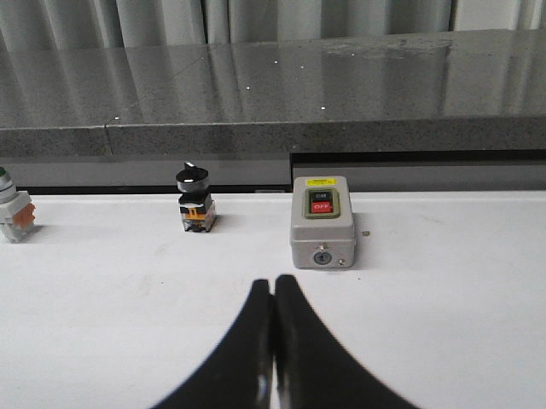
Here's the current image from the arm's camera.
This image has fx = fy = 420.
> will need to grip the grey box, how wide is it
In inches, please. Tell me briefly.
2.2in, roughly.
